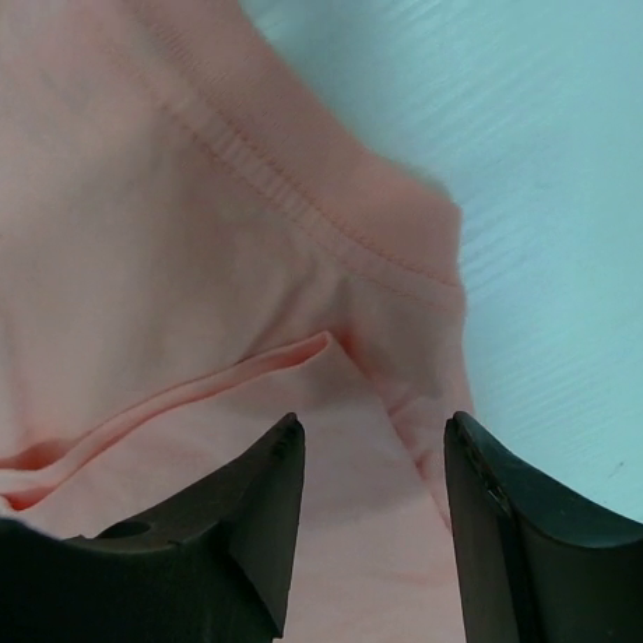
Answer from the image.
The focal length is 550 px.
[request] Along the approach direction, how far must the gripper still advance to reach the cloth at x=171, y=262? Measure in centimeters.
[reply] The cloth at x=171, y=262: 3.0 centimeters.
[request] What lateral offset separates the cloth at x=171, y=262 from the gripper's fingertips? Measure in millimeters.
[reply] I'd say 52 millimeters left.
